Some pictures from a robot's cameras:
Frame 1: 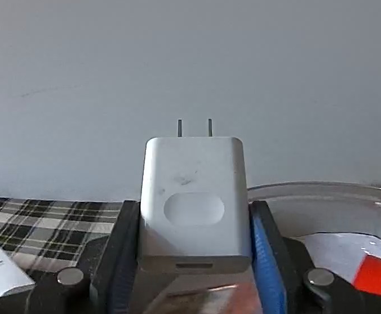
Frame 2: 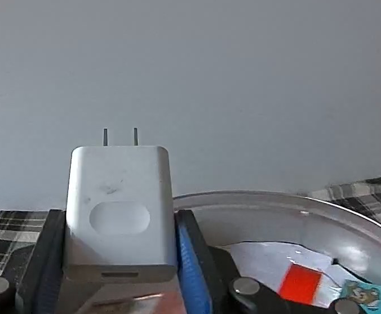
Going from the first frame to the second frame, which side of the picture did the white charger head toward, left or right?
left
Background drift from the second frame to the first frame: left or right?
right
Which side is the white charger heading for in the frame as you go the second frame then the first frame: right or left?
right
